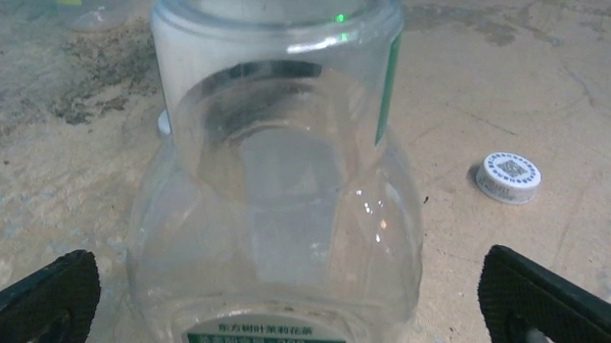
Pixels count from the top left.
(1) How far do I shift left or right to line up with the white ribbed bottle cap seen at 507,177 (meters)? Roughly is fine. Reply in plain English.
Solution: Measured sideways from the fingers, the position of the white ribbed bottle cap seen at 507,177 is 0.12 m right.
(2) How far ahead of your fingertips is the white ribbed bottle cap seen at 507,177, counting only the way the gripper faces (meters)? Roughly is fine. Reply in plain English.
Solution: The approach depth from the fingertips to the white ribbed bottle cap seen at 507,177 is about 0.11 m.
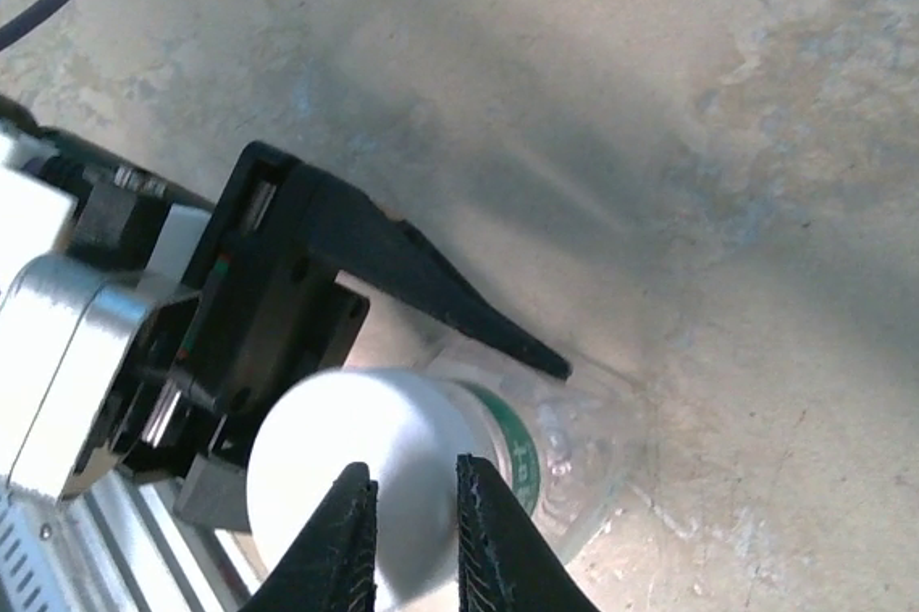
(3) How far ahead of your fingertips is the white cap, counting only the way the gripper faces (meters)? Roughly is fine. Reply in plain English.
Solution: The approach depth from the fingertips to the white cap is about 0.01 m.
